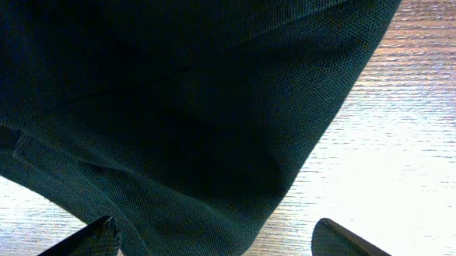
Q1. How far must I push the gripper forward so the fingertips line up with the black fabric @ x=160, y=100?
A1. 3.3cm

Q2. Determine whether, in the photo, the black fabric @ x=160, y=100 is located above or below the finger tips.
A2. above

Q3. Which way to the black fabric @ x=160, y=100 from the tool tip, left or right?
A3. left

